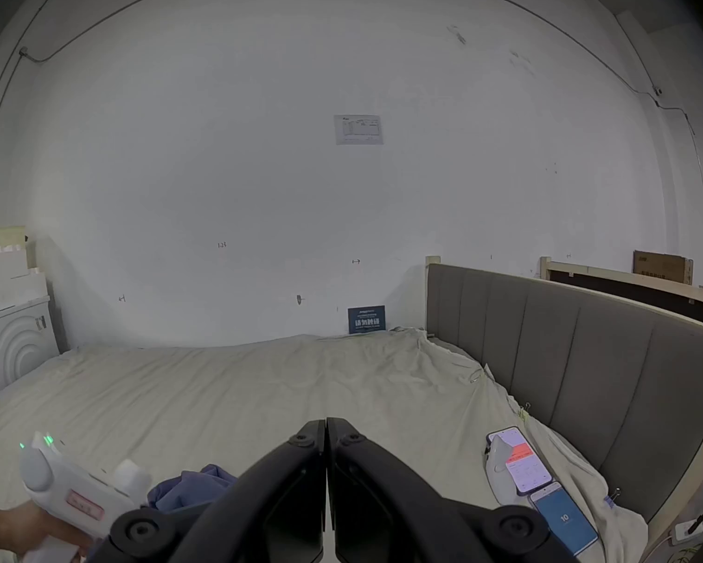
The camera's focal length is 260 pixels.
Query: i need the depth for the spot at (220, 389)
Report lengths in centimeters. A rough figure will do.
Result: Close to 68 centimeters.
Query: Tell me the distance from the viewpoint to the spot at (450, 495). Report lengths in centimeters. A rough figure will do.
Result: 32 centimeters from the camera.
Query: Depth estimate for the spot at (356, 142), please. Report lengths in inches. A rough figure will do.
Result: Approximately 45 inches.
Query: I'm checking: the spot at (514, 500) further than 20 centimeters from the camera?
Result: yes
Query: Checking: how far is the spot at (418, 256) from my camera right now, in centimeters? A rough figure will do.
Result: Approximately 125 centimeters.
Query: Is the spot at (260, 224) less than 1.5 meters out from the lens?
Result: yes
